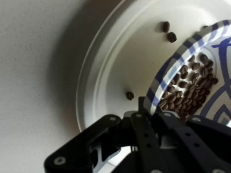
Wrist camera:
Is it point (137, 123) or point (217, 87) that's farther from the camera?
point (217, 87)

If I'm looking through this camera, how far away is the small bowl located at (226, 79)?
192 millimeters

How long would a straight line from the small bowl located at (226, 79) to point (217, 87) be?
13 millimeters

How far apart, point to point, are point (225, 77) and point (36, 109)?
193 millimeters

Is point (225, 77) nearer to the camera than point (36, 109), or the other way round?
point (36, 109)

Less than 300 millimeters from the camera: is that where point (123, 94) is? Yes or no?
yes

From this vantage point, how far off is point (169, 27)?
170 millimeters

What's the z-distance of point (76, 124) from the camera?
174 millimeters

